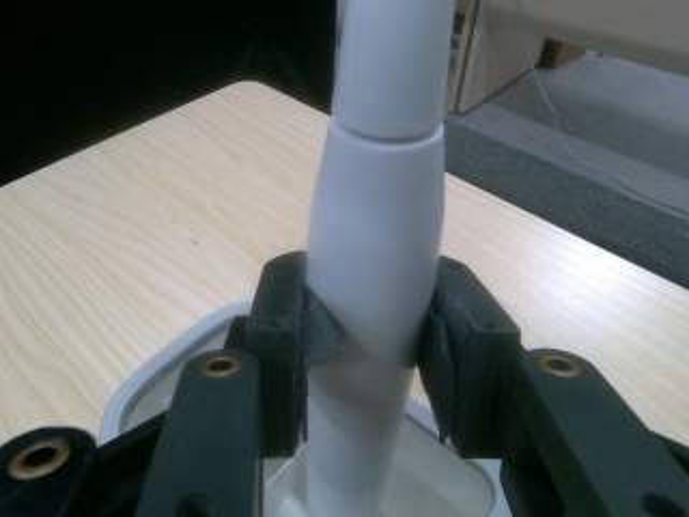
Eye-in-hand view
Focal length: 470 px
Question: Give me the depth of the point at column 377, row 248. (in centimetres) No need to be exact. Don't use digits.
Answer: Eight centimetres

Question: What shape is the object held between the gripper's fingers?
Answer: A long, rounded rod, slightly bulging

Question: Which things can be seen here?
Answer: A dark gripper, a pale rod-like object, a light tray or container, a wood-grain table, a grey floor and a thin cable.

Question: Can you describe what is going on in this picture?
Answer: A dark two-fingered gripper is holding a smooth, pale upright object over a light wood-grain table. A light-coloured tray or container with a raised rim sits beneath it. Behind the table there is a grey floor with a thin cable on it, and the upper left is very dark.

